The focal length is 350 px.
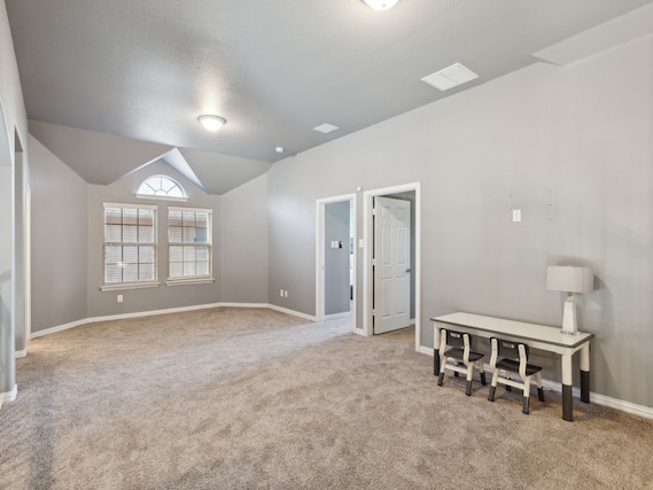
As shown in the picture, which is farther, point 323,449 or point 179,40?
point 179,40

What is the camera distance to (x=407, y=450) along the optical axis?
6.97ft

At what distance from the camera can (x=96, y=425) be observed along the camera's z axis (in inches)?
95.5

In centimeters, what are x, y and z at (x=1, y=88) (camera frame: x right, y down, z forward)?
(-203, -98, 215)

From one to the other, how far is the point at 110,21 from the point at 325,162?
3.38 meters

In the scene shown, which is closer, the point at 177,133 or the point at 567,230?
the point at 567,230

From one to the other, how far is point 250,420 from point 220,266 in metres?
4.94

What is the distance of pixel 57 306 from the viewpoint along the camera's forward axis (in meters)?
5.10

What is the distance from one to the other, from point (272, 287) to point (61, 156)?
392 cm

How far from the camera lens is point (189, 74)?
321 cm

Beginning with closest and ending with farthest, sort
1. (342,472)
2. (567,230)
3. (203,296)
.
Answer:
1. (342,472)
2. (567,230)
3. (203,296)

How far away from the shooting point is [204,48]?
2800 mm

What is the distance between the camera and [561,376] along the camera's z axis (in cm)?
279

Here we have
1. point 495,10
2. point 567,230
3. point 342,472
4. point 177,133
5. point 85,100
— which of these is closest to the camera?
point 342,472

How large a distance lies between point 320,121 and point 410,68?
1558mm

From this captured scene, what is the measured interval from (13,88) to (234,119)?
2.15 m

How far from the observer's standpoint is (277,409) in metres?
2.66

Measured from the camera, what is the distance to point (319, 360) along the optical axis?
12.4 feet

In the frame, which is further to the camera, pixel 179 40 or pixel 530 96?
pixel 530 96

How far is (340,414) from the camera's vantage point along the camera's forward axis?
2.57 m

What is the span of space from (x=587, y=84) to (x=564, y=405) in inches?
99.2

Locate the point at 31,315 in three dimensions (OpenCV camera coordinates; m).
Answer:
(-4.00, 0.95, 4.68)

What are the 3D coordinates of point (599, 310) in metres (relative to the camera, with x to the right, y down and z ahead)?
(2.17, 0.52, 2.80)
